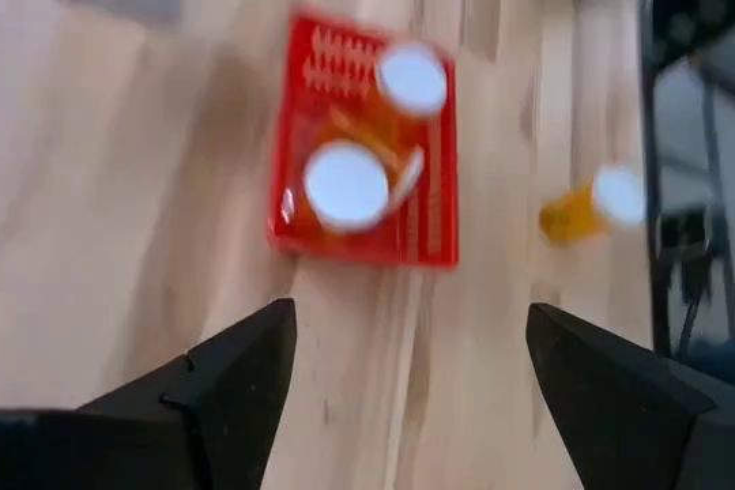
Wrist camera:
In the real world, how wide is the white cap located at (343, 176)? 45 mm
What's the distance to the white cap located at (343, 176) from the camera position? 236 mm
